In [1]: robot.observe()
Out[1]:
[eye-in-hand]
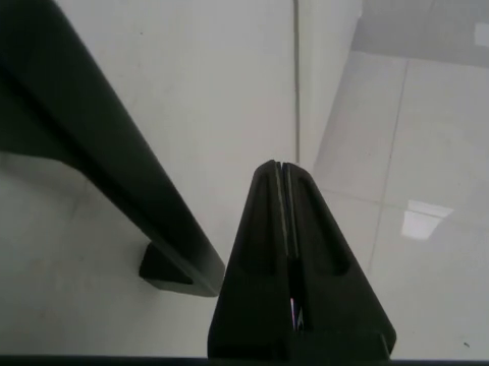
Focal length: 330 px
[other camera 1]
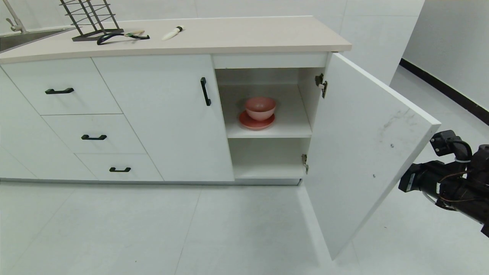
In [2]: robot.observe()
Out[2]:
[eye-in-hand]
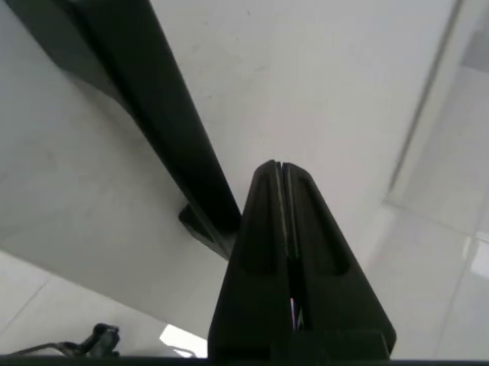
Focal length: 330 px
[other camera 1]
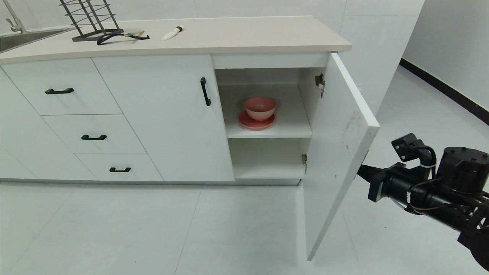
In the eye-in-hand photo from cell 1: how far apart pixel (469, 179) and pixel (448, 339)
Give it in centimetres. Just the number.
38.1
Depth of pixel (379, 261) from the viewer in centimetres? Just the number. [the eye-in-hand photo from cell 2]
70.1
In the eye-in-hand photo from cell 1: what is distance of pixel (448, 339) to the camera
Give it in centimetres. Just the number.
60.2
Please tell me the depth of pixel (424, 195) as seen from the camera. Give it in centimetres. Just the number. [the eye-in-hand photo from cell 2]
77.0
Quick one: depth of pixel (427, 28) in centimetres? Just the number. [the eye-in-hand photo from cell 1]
91.6
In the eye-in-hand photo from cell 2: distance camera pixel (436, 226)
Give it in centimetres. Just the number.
72.2
